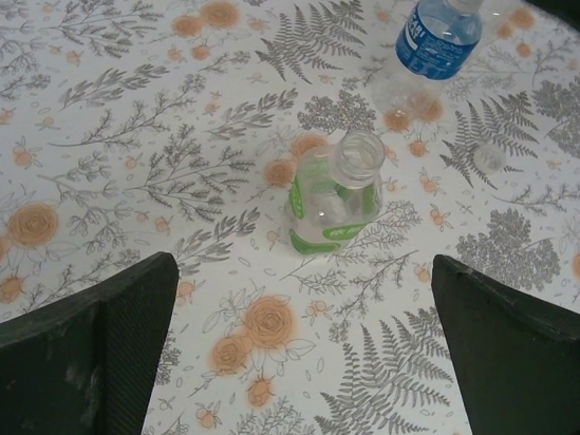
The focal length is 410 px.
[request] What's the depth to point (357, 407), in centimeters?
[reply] Approximately 35 cm
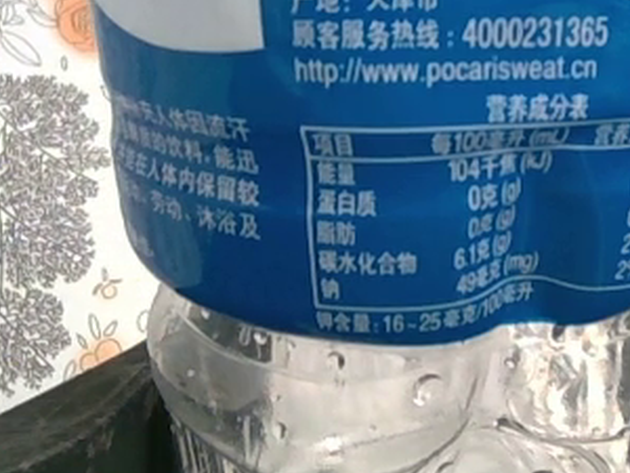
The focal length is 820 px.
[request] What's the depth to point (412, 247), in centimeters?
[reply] Approximately 6 cm
